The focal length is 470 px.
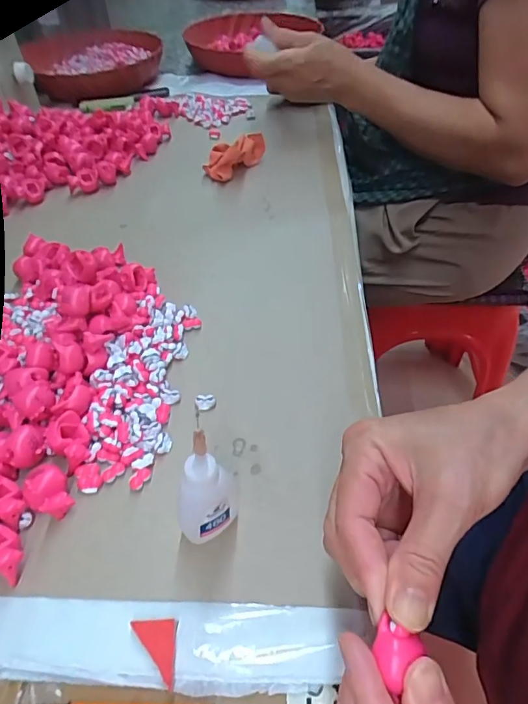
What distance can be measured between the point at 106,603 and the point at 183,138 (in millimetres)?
554

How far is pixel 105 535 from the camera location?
274 millimetres

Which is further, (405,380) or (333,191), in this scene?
(405,380)

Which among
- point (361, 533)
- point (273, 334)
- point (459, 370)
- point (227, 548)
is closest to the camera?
point (361, 533)

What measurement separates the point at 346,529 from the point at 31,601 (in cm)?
17.3

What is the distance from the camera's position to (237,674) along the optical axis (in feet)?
0.750

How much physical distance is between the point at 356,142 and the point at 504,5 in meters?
0.239

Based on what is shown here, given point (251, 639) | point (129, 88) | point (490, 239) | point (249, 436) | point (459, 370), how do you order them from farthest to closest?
1. point (459, 370)
2. point (129, 88)
3. point (490, 239)
4. point (249, 436)
5. point (251, 639)

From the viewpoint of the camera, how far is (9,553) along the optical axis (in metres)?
0.251

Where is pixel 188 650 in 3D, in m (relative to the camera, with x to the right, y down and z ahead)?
(-0.037, 0.148, 0.235)

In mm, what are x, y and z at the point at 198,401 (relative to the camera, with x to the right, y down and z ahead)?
(-46, 35, 330)

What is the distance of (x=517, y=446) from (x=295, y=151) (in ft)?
1.667

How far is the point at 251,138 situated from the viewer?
21.41 inches

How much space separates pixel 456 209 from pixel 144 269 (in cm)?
43.3

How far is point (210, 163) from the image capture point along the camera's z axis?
0.544 metres

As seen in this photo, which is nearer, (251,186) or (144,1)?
(251,186)

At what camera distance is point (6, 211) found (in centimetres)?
51.3

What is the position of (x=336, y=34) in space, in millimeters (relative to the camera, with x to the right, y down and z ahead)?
(203, -887, 1327)

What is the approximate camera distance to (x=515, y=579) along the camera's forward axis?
13.20 inches

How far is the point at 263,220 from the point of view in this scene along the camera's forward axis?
18.98 inches

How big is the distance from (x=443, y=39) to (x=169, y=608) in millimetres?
622

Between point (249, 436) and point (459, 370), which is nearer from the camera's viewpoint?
point (249, 436)

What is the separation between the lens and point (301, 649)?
236 mm
